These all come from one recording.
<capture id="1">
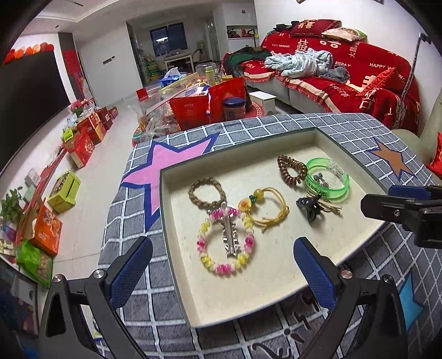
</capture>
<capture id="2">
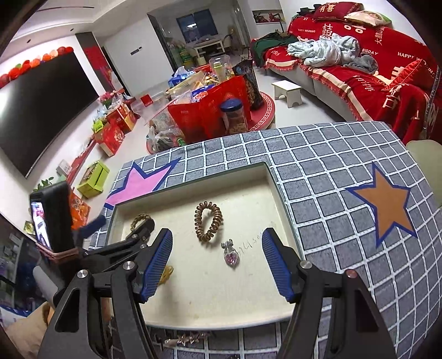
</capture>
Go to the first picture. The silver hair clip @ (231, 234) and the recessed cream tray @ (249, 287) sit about six centimetres from each other.
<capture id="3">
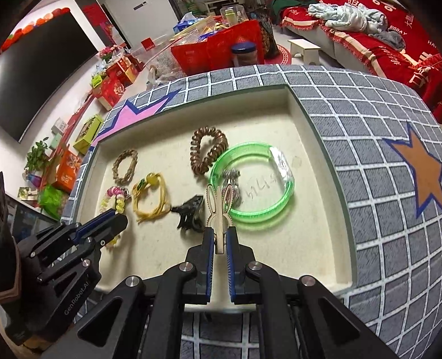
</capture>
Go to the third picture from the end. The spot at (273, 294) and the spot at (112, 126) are two hundred ninety-four centimetres apart.
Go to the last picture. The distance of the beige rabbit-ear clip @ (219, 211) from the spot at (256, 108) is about thirteen centimetres.
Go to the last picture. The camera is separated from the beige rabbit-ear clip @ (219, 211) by fourteen centimetres.
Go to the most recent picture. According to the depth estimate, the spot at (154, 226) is sixteen centimetres from the camera.
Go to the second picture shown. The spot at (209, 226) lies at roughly twenty-four centimetres from the camera.
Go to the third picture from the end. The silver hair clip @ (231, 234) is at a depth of eighteen centimetres.
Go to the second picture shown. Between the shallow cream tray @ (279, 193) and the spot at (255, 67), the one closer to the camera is the shallow cream tray @ (279, 193).
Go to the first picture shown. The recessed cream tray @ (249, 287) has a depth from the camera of fifteen centimetres.
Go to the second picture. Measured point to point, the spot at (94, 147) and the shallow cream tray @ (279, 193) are two hundred twenty-six centimetres apart.
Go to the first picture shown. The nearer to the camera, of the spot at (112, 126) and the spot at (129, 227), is the spot at (129, 227).
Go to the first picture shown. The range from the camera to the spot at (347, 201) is twenty centimetres.
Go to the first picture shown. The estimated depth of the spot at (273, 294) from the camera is fourteen centimetres.
